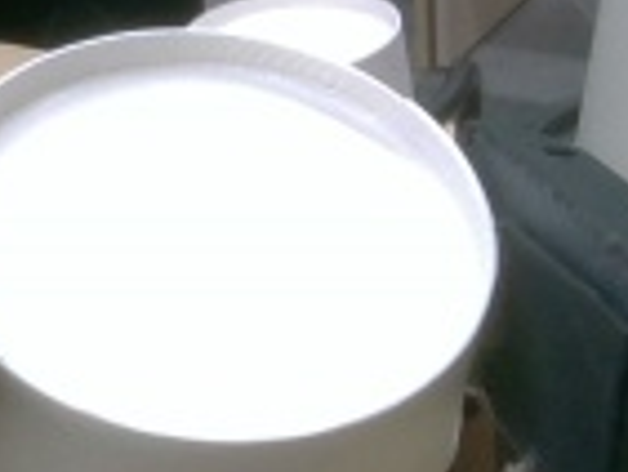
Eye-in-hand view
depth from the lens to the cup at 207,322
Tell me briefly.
Around 8.2 cm.
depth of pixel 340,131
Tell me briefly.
Around 10.1 cm.
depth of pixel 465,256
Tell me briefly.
Around 9.2 cm.
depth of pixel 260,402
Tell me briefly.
Around 7.8 cm.
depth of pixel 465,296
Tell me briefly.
Around 8.8 cm.
